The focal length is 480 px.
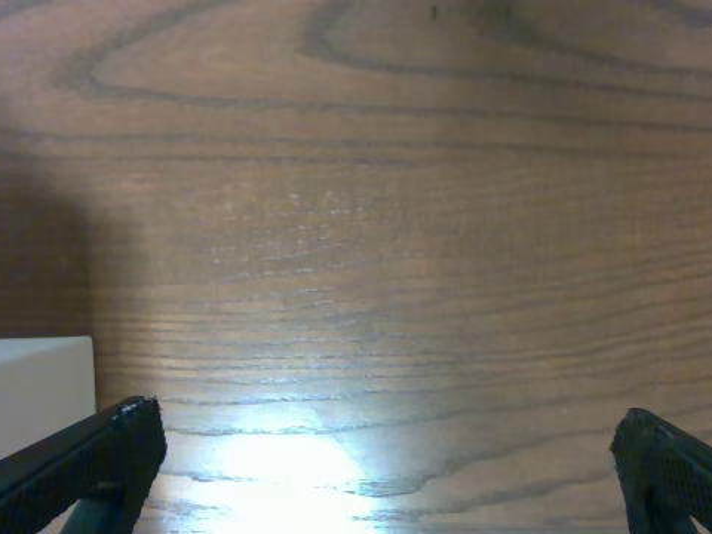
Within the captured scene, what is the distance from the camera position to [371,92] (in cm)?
25.2

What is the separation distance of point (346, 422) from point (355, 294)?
0.226 feet

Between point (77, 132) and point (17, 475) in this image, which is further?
point (77, 132)

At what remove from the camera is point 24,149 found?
27.8cm

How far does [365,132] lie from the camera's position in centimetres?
25.3

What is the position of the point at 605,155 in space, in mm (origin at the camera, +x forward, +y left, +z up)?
(237, -128, 57)

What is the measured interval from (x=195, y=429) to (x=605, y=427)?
0.721 feet

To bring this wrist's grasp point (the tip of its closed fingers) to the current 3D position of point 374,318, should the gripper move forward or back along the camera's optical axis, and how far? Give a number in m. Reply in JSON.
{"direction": "forward", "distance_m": 0.160}

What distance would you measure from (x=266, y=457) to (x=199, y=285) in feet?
0.33

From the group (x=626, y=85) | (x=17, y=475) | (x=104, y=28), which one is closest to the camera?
(x=17, y=475)

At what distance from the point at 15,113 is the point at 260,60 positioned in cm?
14.2

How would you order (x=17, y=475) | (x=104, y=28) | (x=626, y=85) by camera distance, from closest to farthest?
(x=17, y=475) < (x=626, y=85) < (x=104, y=28)

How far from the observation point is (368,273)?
0.26 m

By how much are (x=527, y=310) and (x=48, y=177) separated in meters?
0.27

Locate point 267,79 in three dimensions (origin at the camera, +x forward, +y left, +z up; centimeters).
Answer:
(25.9, 4.7, 10.0)

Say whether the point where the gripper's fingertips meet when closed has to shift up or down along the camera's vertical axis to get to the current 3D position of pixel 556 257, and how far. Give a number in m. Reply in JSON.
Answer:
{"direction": "up", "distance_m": 0.039}

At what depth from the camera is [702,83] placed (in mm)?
230

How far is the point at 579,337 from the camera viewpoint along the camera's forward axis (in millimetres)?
242

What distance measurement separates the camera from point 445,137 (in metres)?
0.25

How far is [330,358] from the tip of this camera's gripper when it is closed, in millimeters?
166

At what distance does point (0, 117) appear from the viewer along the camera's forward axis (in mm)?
279

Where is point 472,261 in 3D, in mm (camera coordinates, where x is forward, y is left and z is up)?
(248, -61, 3)

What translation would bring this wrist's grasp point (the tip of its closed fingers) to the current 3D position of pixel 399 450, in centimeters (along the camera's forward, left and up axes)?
(16.1, -1.8, -6.3)

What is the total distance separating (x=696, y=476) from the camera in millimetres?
69

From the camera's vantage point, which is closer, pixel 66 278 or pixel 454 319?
pixel 454 319

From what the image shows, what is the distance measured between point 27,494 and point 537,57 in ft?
0.86

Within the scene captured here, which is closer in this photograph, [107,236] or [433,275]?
[433,275]
